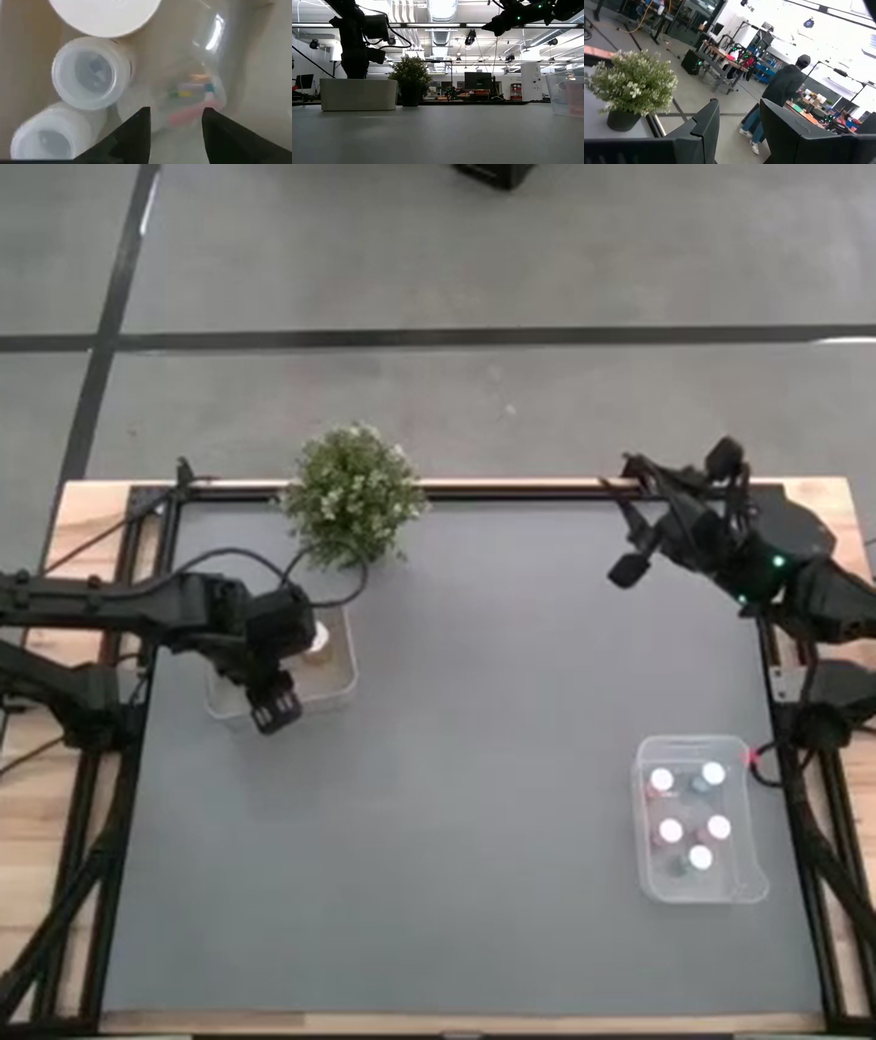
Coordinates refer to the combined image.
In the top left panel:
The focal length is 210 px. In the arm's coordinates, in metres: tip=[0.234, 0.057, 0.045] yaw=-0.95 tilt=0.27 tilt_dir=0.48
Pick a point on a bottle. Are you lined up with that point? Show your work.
Bottle: pixel (185, 84)
Where the gripper would land: (169, 99)
Offset right in the image ≈ 0.012 m
Offset up in the image ≈ 0.011 m
Image right, in the arm's axes = (cos(yaw), sin(yaw)) = (cos(-0.95), sin(-0.95)) = (0.582, -0.813)
Image up, in the arm's axes = (-sin(yaw), cos(yaw)) = (0.813, 0.582)
Move = offset right × image right + offset up × image up = 0.012 × (0.582, -0.813) + 0.011 × (0.813, 0.582) = (0.016, -0.003) m
New position = tip + move = (0.234, 0.057) + (0.016, -0.003) = (0.250, 0.054) m
Distance to move = √(0.016² + (-0.003)²) = 0.016 m
Lined up (within 0.02 m)? 0.016 < 0.02, so yes
